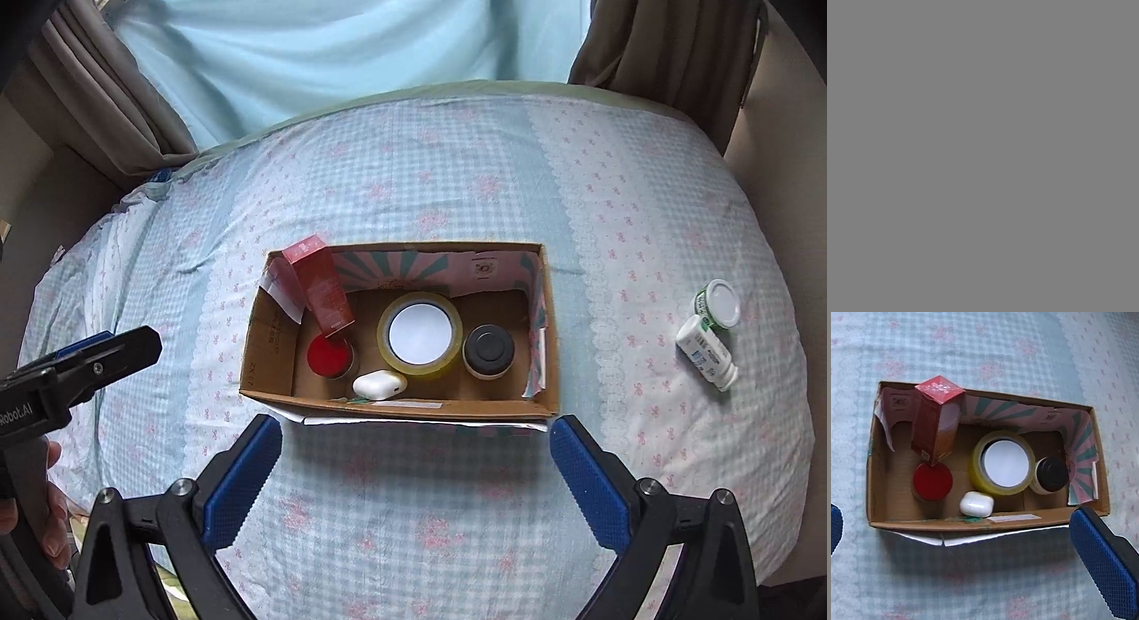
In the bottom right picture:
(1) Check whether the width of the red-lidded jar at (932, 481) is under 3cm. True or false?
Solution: False
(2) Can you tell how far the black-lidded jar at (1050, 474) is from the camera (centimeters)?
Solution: Around 38cm
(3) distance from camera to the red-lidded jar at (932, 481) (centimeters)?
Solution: Around 35cm
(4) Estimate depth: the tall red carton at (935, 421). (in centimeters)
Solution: Around 30cm
